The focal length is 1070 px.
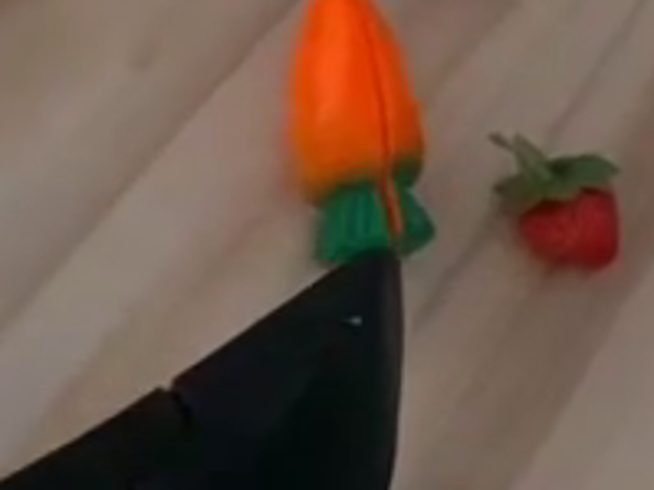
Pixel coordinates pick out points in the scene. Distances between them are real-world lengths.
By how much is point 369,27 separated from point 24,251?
118 millimetres

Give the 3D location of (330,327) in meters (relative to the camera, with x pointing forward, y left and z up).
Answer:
(0.088, -0.001, -0.006)

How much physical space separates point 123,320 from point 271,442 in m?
0.256

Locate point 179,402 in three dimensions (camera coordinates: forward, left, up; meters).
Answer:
(0.077, 0.010, -0.010)

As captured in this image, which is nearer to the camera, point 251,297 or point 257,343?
point 257,343

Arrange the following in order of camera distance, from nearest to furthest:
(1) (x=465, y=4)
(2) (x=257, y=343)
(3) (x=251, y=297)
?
1. (2) (x=257, y=343)
2. (3) (x=251, y=297)
3. (1) (x=465, y=4)

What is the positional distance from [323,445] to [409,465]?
0.793 ft

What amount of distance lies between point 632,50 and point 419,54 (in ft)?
0.255

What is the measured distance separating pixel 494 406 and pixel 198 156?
0.387 ft

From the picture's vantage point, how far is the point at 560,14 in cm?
36.6

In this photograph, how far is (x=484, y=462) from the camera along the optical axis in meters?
0.318

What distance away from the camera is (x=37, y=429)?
31.2 cm

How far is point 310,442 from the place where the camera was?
0.256 feet

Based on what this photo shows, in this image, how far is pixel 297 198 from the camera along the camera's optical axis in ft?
1.106

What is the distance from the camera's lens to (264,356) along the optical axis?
0.274ft

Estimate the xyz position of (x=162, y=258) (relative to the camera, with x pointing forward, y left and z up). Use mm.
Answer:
(328, 46, -3)

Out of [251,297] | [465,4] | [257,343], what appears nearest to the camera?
[257,343]

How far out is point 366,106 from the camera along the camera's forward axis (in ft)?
1.017

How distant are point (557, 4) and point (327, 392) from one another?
1.026ft

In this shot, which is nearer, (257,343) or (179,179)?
(257,343)

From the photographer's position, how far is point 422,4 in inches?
14.25

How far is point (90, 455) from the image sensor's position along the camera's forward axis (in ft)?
0.231
